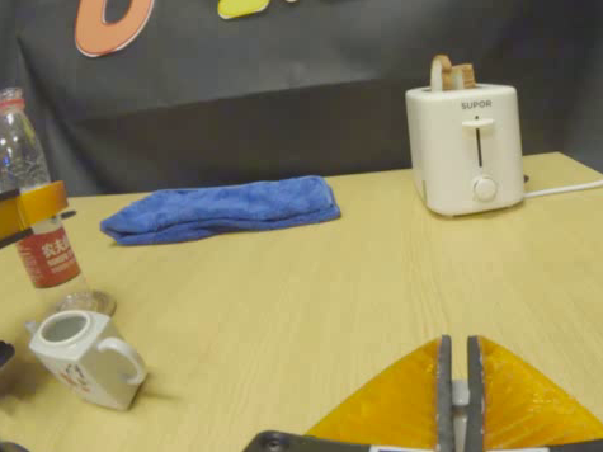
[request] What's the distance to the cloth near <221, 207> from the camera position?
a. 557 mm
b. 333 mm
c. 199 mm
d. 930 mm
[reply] a. 557 mm
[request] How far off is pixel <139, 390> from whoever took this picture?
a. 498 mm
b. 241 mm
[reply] b. 241 mm
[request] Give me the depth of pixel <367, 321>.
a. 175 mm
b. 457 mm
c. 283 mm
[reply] c. 283 mm
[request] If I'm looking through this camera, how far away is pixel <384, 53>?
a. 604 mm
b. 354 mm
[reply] a. 604 mm
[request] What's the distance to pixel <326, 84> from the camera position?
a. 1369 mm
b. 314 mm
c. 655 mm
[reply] c. 655 mm
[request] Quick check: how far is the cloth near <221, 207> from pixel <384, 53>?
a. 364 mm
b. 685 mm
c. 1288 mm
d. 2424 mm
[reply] a. 364 mm
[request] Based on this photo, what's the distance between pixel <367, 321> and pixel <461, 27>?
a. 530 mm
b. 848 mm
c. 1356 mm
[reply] a. 530 mm
